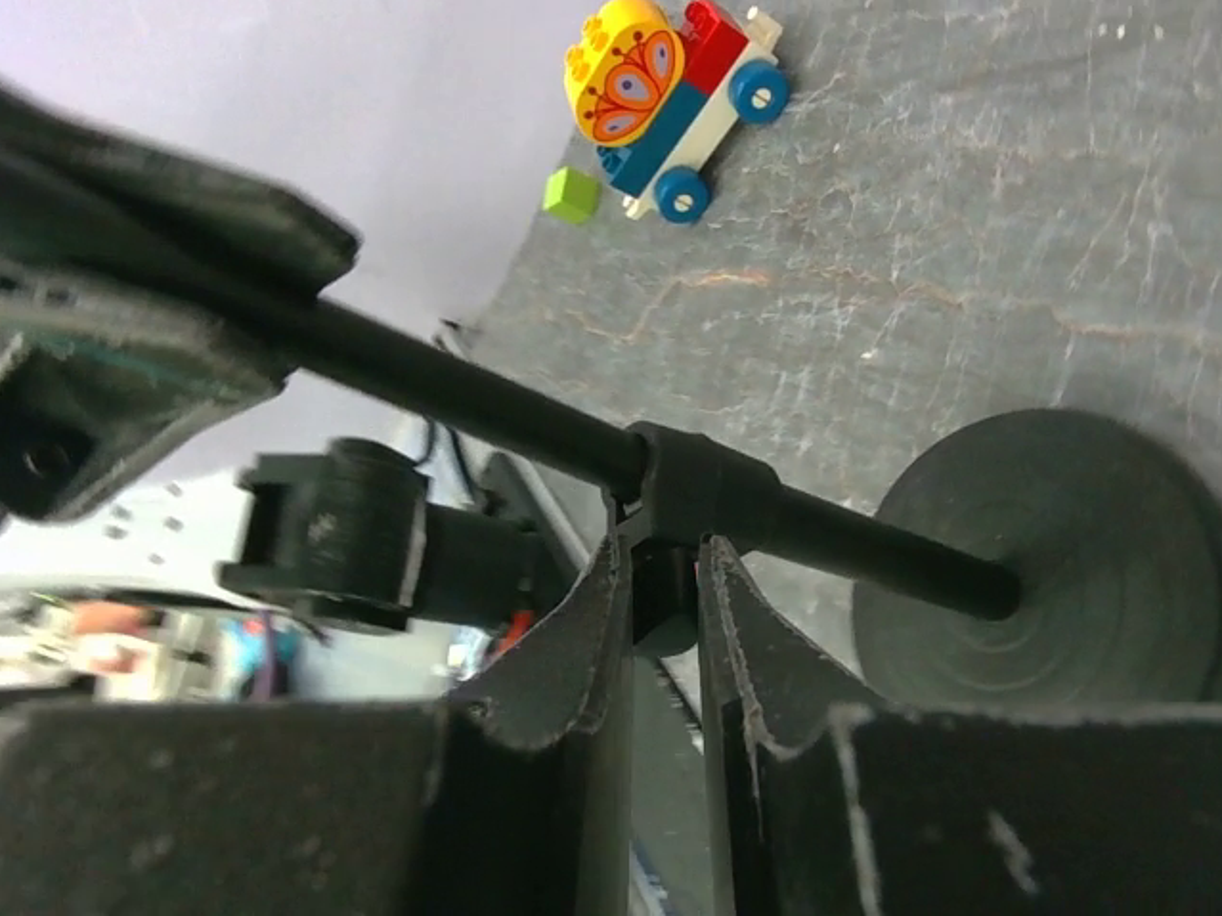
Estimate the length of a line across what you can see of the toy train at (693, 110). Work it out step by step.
Actual span ~ 10.0 cm
Opposite edges: (572, 110), (783, 110)
Span in the image = 783 - 572 = 211 px
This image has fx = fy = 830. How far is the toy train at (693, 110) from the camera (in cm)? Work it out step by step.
Depth = focal length * actual span / span in the image = 830 * 10.0 / 211 = 39.3 cm
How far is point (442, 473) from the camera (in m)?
0.612
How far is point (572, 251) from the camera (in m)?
0.545
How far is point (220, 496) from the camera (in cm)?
39.2
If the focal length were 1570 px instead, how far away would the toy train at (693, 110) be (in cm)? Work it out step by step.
Depth = focal length * actual span / span in the image = 1570 * 10.0 / 211 = 74.4 cm
